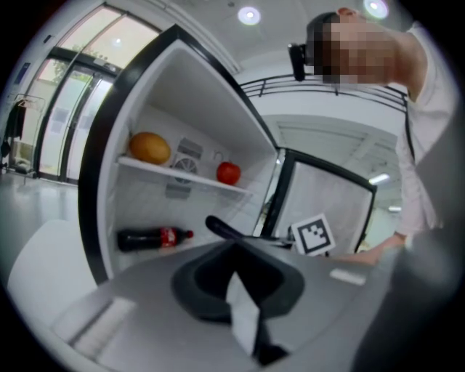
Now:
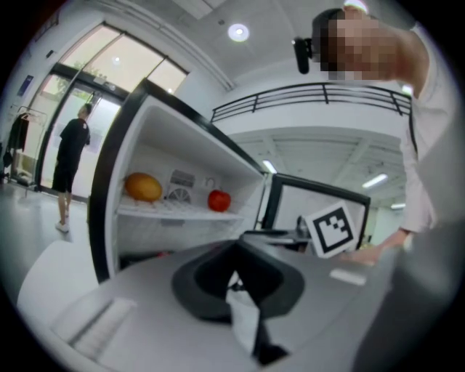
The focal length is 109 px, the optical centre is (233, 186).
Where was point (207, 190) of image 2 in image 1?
[215, 164]
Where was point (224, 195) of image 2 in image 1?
[234, 167]
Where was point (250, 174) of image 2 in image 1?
[263, 147]
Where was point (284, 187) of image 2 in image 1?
[297, 163]
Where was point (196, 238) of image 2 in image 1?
[200, 215]
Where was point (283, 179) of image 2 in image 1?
[296, 156]
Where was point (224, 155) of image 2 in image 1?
[243, 118]
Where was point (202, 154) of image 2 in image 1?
[217, 118]
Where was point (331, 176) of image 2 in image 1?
hidden
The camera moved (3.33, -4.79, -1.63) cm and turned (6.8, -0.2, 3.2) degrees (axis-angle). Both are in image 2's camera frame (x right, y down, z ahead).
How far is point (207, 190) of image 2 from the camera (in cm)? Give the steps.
Match in image 1: (215, 164)
Lens distortion: small
With the camera's turn undone = (215, 164) rotated by (-6.8, 0.2, -3.2) degrees = (215, 178)
Shift in y = 178 - 190 = -12 px
Pixels from centre = 178 - 186 = -8 px
Depth = (focal length × move down - pixels from centre × move ahead) / shift = (109 × (-4.79) - (-8) × (-1.63)) / (-12) = (-522.11 - 13.04) / (-12) = -535.15 / (-12) = 44.6 cm
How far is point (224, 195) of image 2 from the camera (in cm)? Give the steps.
Match in image 1: (234, 167)
Lens distortion: small
With the camera's turn undone = (234, 167) rotated by (-6.8, 0.2, -3.2) degrees = (234, 180)
Shift in y = 180 - 195 = -15 px
Pixels from centre = 180 - 186 = -6 px
Depth = (focal length × move down - pixels from centre × move ahead) / shift = (109 × (-4.79) - (-6) × (-1.63)) / (-15) = (-522.11 - 9.78) / (-15) = -531.89 / (-15) = 35.5 cm
